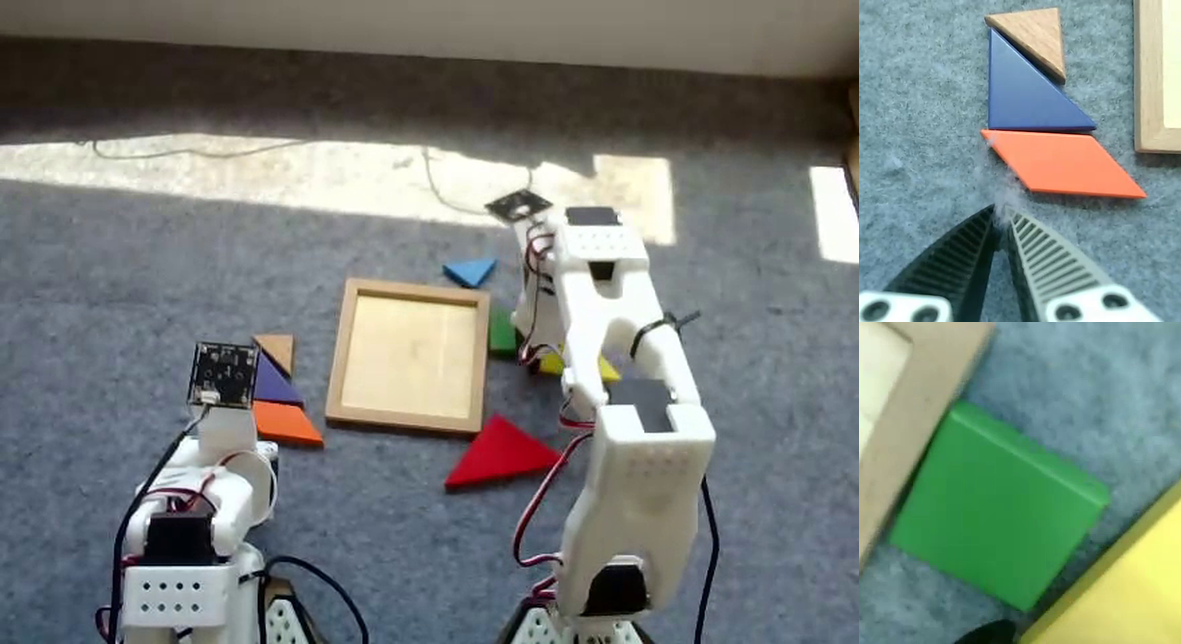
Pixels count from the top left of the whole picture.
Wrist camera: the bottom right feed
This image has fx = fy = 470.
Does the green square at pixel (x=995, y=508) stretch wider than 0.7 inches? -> Yes.
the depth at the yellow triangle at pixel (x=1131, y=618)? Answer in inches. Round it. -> About 4 inches.
